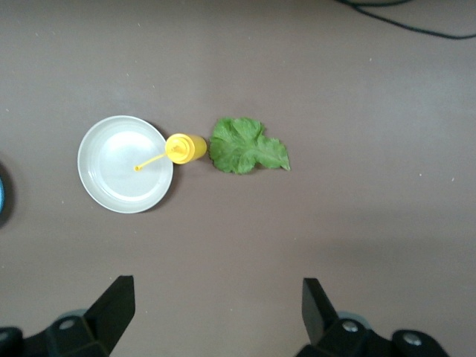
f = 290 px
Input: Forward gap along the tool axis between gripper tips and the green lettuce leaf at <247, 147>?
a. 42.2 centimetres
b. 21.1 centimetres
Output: a
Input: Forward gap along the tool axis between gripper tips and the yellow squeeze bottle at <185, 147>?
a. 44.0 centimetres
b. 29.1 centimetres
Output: b
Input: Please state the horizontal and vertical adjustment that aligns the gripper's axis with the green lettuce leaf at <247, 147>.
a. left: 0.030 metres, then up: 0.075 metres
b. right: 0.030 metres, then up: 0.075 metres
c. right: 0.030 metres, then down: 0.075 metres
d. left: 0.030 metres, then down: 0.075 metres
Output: b
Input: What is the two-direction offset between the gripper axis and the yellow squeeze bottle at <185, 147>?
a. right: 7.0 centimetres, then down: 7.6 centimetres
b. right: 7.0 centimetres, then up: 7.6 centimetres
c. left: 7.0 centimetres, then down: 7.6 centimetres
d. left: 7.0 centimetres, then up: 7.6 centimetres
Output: d
